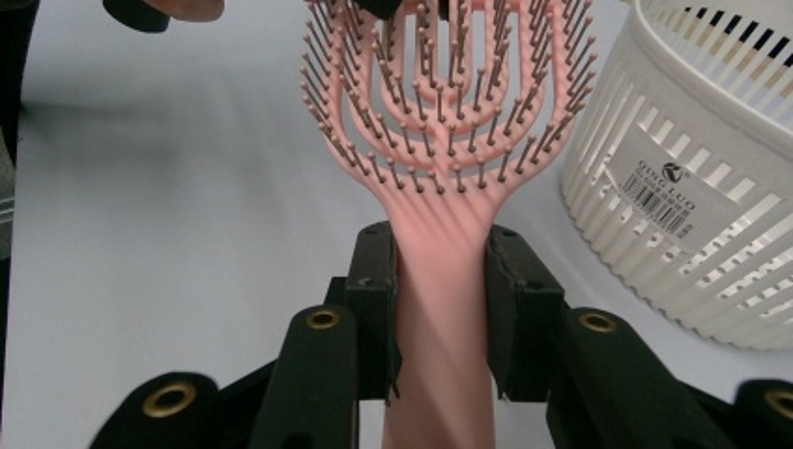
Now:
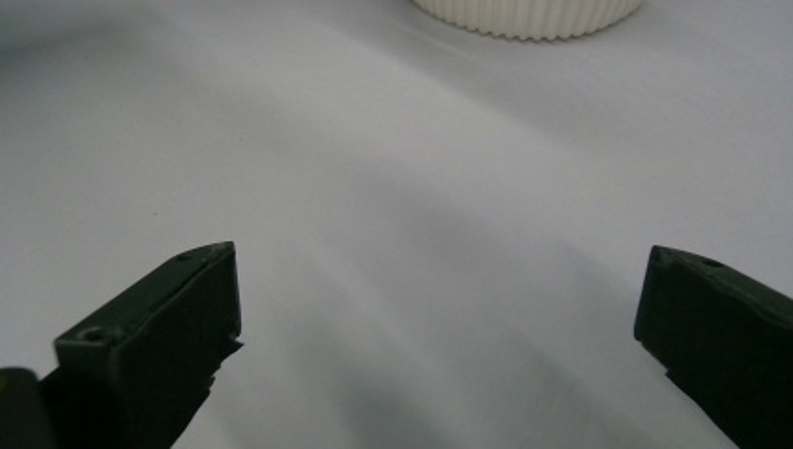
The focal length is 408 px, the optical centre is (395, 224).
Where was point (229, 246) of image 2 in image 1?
on the gripper
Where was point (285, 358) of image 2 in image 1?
out of view
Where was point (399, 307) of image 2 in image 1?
out of view
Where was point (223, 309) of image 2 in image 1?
on the gripper
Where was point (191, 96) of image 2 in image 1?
[311, 260]
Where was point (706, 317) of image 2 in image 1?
on the gripper
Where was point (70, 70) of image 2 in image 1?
[196, 162]
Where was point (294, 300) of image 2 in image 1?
out of view
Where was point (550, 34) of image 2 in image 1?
[722, 340]
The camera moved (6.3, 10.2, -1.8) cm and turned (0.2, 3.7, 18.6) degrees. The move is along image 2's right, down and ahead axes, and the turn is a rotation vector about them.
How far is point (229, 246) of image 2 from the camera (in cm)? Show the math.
Same point in image 1: it moves with the camera, so can't triangulate
Estimated depth: about 8.5 cm
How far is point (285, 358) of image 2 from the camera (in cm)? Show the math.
Same point in image 1: out of view, so can't triangulate
Estimated depth: about 12.6 cm
